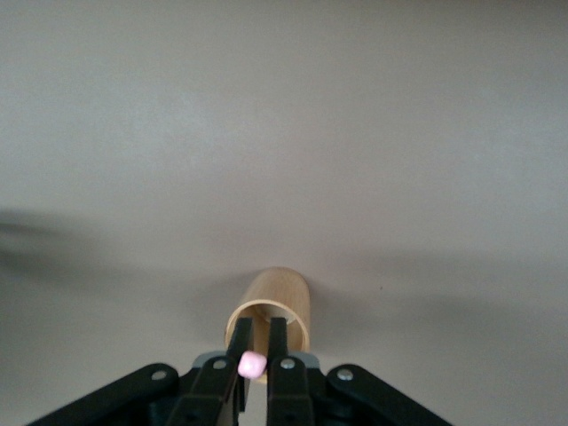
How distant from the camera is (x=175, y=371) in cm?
11.2

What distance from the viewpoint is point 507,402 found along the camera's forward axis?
438 millimetres

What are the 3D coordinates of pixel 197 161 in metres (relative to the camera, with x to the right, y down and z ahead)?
(-0.112, -0.067, 0.433)

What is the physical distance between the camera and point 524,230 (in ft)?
1.360

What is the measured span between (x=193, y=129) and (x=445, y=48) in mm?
317

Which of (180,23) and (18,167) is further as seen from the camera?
(18,167)

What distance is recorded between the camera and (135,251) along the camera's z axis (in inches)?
17.76

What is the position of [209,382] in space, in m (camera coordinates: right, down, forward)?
(-0.024, 0.053, 0.107)

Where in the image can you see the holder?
(273, 305)

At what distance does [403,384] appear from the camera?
1.460 feet

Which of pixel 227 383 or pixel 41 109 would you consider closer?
pixel 227 383

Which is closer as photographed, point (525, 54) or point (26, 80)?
point (525, 54)

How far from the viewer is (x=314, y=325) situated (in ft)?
1.459

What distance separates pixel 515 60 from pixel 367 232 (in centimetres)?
26.3

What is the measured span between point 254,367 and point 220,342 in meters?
0.361

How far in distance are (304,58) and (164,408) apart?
0.399 metres

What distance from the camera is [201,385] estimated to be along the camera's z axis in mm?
105

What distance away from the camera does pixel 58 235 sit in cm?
45.7
